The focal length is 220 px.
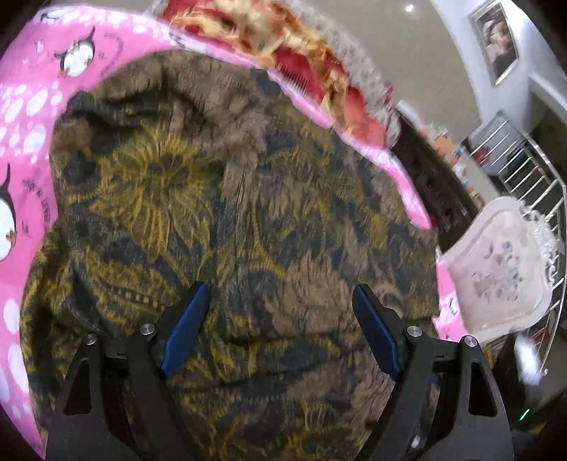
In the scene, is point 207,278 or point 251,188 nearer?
point 207,278

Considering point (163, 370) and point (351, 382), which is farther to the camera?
point (351, 382)

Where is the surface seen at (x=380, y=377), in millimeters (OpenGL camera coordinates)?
(87, -126, -145)

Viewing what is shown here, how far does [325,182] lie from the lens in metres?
0.203

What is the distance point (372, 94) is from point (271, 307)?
1.087m

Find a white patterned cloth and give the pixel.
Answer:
[496,277]

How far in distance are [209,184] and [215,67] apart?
0.351 ft

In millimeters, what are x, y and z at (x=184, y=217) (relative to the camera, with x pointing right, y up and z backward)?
(-53, 8, -112)

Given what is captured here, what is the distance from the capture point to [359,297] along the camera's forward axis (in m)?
0.103

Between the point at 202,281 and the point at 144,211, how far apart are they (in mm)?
48

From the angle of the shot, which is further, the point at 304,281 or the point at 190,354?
the point at 304,281

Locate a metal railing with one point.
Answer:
(525, 174)

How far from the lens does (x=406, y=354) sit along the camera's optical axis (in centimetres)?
6.1

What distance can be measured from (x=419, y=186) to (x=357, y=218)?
3.755ft

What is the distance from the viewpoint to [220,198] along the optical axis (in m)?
0.132

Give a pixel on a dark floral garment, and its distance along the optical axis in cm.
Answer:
(227, 220), 12.9 cm

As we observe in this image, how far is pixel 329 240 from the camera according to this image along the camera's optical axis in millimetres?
179

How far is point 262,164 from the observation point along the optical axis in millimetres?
165

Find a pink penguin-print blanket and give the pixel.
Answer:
[32, 117]

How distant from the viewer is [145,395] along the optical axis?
0.131 ft

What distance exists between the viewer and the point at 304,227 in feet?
0.552
